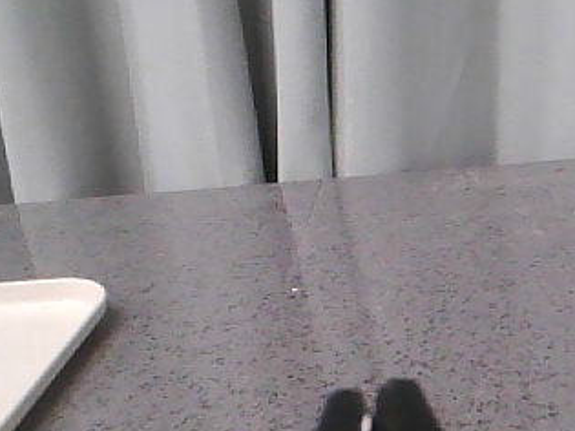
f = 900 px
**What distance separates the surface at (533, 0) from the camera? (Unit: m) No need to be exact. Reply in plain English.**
The surface at (533, 0) has a depth from the camera of 0.62 metres.

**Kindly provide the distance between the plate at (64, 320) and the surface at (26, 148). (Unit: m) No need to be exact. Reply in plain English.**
In the real scene, the plate at (64, 320) and the surface at (26, 148) are separated by 0.26 metres, point to point.

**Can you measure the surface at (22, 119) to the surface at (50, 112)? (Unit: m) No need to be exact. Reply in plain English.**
Straight-line distance, the surface at (22, 119) to the surface at (50, 112): 0.02 metres.

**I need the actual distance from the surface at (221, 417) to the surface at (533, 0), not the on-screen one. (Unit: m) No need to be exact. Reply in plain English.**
The Euclidean distance from the surface at (221, 417) to the surface at (533, 0) measures 0.41 metres.

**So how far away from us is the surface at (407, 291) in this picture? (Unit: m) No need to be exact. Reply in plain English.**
From where the picture was taken, the surface at (407, 291) is about 0.44 metres away.

